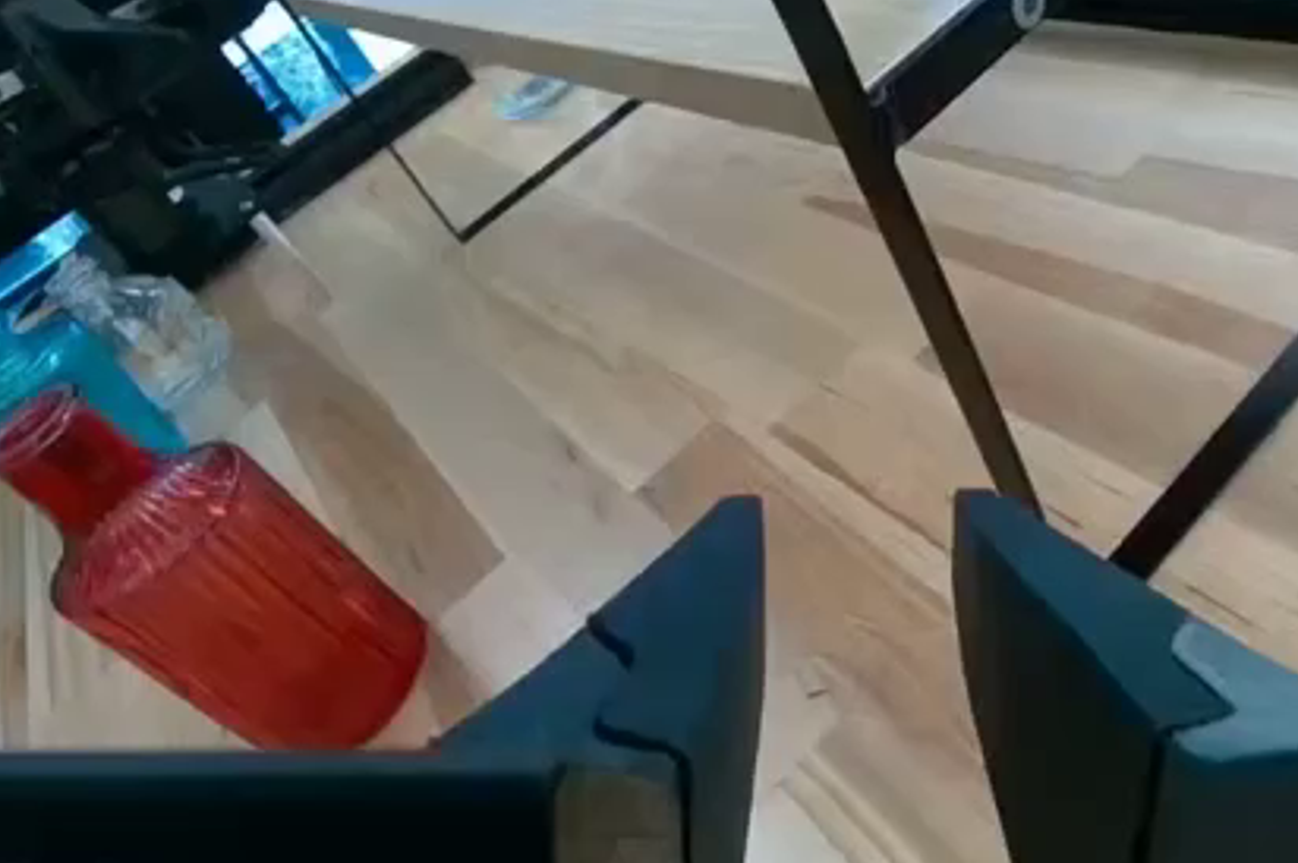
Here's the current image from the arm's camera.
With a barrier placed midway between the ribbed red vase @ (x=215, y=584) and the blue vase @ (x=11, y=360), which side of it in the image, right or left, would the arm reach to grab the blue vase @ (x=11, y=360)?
left
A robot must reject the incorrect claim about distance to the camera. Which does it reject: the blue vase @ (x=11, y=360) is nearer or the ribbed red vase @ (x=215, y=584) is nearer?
the blue vase is nearer
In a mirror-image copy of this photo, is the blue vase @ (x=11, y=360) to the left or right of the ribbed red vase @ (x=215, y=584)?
right
